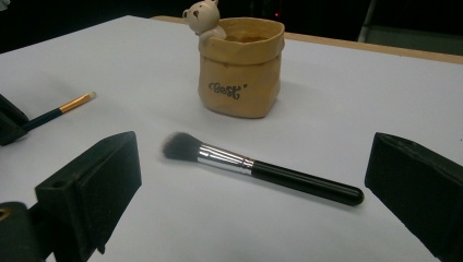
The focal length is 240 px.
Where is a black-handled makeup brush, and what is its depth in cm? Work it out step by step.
Location: (262, 169)
Edge pixels: (166, 142), (363, 194)
Size in pixels = √((363 − 166)² + (194 − 142)²) = 204 px
Actual size ≈ 14.6 cm
Depth = focal length × actual size ÷ size in pixels = 240 × 14.6 ÷ 204 = 17.2 cm
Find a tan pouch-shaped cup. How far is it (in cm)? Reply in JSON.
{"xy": [240, 76], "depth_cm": 20.4}
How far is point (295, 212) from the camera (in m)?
0.155
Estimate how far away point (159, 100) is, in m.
0.273
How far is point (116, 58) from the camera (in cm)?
38.2
